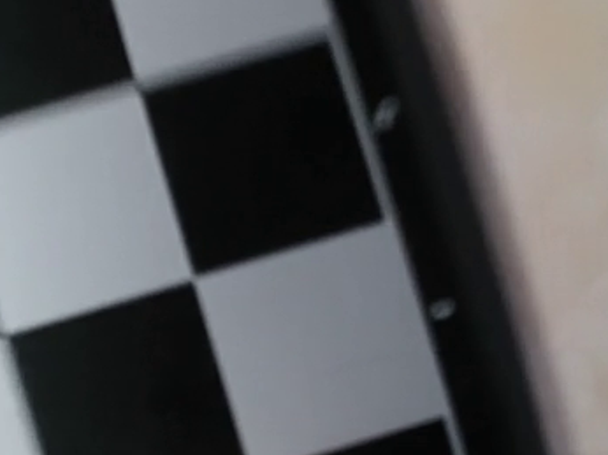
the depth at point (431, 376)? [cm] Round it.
~14cm
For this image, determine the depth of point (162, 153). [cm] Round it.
~14cm
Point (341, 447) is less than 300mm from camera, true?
yes
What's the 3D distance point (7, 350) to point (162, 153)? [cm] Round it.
~4cm
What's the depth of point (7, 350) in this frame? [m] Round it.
~0.13m
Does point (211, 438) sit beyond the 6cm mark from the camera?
yes
